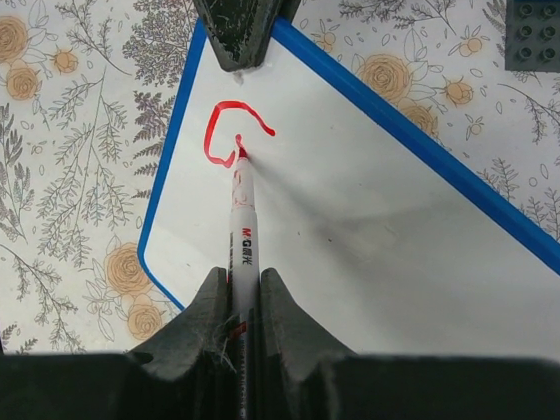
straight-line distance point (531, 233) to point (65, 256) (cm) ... 31
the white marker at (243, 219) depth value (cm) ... 14
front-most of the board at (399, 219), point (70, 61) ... board at (399, 219)
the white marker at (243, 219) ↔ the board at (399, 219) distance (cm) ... 6
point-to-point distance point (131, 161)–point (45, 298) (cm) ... 12
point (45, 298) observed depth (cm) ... 32
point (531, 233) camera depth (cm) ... 13
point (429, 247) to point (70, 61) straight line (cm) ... 31
